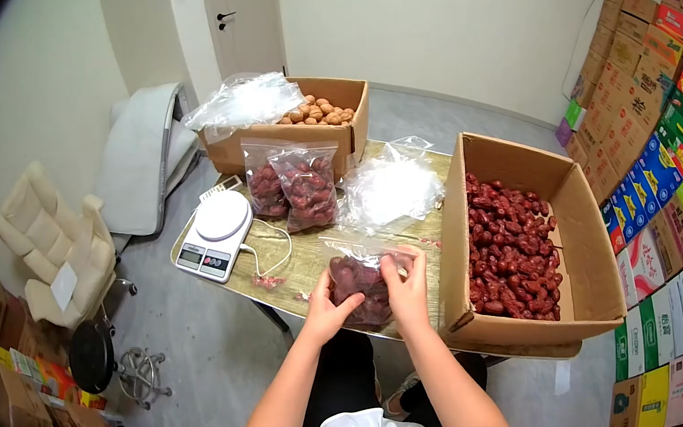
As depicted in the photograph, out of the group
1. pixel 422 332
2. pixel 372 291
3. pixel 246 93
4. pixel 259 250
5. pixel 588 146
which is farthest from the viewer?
pixel 588 146

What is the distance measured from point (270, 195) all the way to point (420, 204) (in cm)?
32.6

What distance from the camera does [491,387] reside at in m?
0.895

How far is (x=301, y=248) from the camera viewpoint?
588mm

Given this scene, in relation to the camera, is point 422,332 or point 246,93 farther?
point 246,93

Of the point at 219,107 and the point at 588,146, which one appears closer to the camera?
the point at 219,107

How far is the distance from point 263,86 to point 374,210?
1.521 feet

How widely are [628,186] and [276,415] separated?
6.784ft

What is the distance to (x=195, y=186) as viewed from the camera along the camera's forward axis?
1.878 metres

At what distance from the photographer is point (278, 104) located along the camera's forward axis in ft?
2.113

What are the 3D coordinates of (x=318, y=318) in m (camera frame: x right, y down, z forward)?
(-0.037, 0.159, 0.398)

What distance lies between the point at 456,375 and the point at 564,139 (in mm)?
2722

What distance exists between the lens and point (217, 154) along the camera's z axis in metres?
0.642

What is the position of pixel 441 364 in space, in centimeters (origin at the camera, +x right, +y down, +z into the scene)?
(12.9, 20.0, 30.9)

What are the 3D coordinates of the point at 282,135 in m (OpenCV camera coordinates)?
(-0.124, -0.161, 0.547)

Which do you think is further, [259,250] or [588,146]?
[588,146]

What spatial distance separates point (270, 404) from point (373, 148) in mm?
677

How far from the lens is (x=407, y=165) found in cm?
66.5

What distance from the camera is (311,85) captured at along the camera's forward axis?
2.330ft

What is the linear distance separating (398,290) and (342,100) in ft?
1.892

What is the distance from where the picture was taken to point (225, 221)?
0.599 meters

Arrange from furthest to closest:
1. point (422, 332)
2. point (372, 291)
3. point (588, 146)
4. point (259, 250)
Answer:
point (588, 146) → point (259, 250) → point (372, 291) → point (422, 332)

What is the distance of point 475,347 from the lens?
1.376ft
